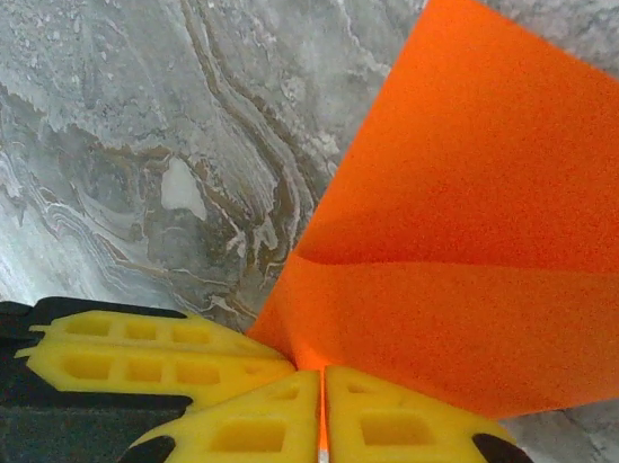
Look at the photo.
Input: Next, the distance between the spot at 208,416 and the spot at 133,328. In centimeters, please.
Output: 5.8 centimeters
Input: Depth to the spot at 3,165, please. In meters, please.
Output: 0.218 meters
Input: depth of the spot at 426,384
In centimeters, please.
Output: 9.5 centimeters
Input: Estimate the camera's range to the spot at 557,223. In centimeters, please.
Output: 7.2 centimeters
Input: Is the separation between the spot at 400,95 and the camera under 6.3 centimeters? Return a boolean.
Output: false
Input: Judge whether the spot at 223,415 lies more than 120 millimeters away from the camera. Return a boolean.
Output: false
